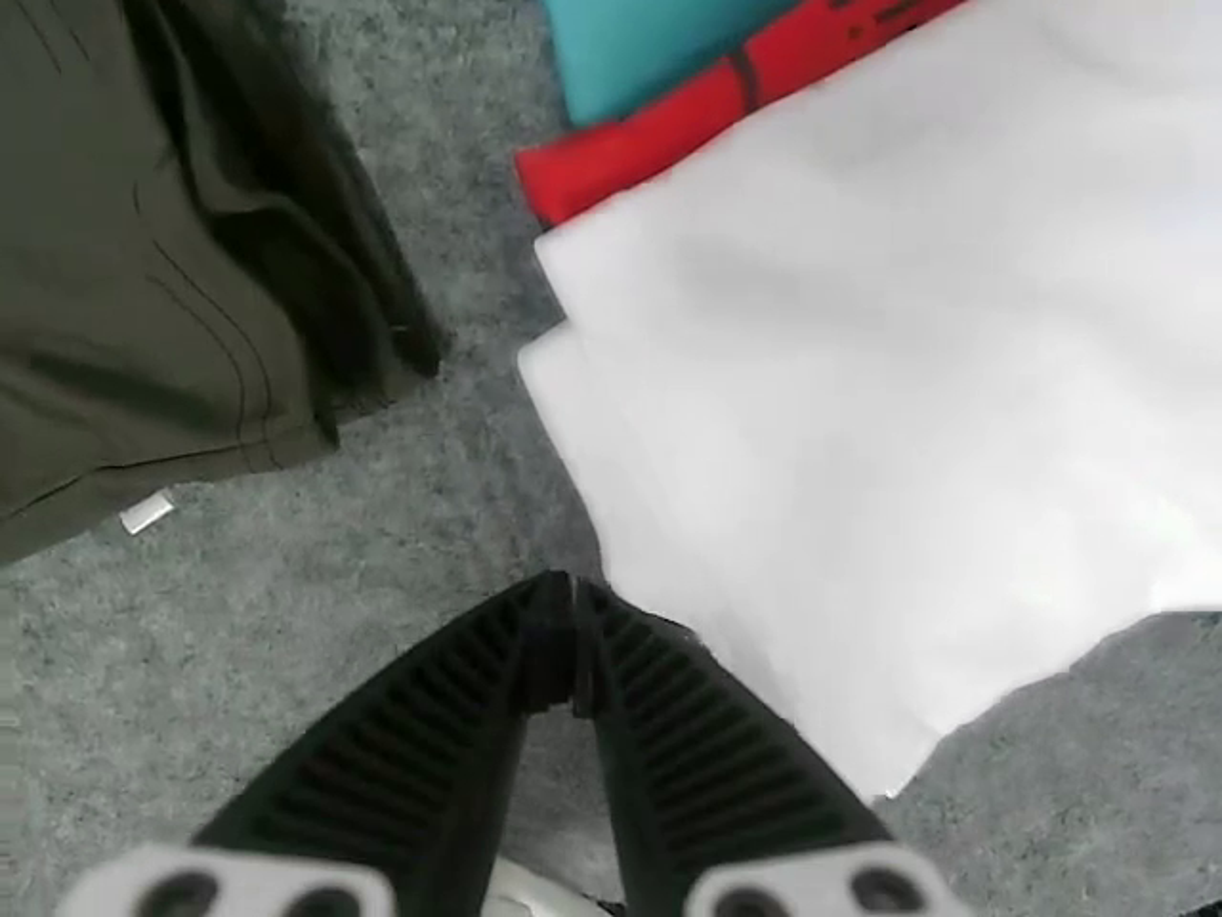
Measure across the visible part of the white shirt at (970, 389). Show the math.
Actual size: about 12.8 cm
Edge pixels: (800, 92), (1110, 632)
Size in pixels = sqrt((1110 - 800)^2 + (632 - 92)^2) = 623 px
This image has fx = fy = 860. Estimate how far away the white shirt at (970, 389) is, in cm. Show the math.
Distance from the camera = focal length * actual size / size in pixels = 860 * 12.8 / 623 = 17.7 cm
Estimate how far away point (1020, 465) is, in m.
0.165
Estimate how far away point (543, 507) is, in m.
0.235
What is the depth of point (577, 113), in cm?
17.8
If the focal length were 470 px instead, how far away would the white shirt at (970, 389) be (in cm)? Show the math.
Distance from the camera = focal length * actual size / size in pixels = 470 * 12.8 / 623 = 9.7 cm
